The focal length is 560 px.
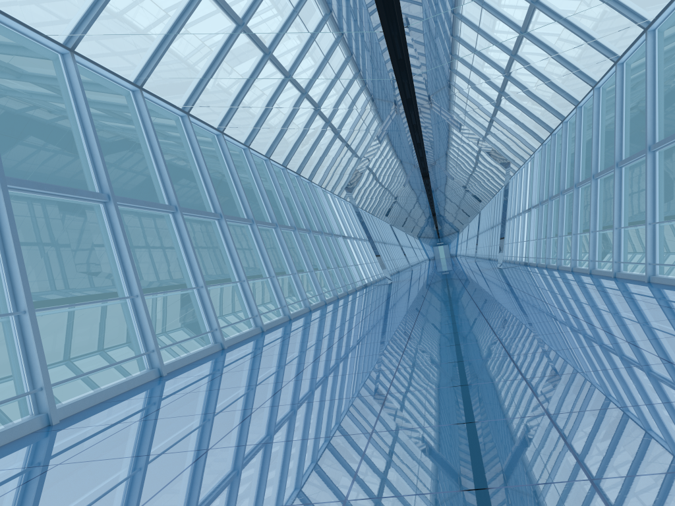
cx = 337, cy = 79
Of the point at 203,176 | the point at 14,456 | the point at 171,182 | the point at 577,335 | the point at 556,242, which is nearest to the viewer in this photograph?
the point at 14,456

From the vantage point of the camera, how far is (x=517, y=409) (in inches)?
131

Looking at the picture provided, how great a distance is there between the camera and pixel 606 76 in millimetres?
13565

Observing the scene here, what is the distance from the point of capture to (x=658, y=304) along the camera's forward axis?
6773 millimetres

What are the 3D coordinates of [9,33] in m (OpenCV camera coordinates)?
(-28.33, -3.97, 48.21)

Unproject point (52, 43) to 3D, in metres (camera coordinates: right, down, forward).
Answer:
(-4.02, -0.50, 7.86)

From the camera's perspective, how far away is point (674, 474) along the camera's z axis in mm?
2195

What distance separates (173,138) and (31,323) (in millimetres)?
33139

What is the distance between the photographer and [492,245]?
137 ft

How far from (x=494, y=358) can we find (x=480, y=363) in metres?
0.22

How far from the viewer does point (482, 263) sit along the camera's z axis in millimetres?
35069

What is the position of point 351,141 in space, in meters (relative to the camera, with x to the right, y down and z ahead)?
(0.35, 1.55, 13.93)

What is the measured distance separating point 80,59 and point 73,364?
35.3 meters

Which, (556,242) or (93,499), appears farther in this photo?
(556,242)

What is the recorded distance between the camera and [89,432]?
169 inches

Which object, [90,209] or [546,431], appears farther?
[90,209]

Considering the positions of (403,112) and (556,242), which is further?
(556,242)

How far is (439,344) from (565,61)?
6762 millimetres

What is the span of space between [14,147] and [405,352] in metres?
46.3

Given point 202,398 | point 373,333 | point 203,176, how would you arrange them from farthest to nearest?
point 203,176
point 373,333
point 202,398

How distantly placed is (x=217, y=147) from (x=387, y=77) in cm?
2774

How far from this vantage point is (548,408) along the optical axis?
10.7 feet

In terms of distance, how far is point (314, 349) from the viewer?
7.09 metres
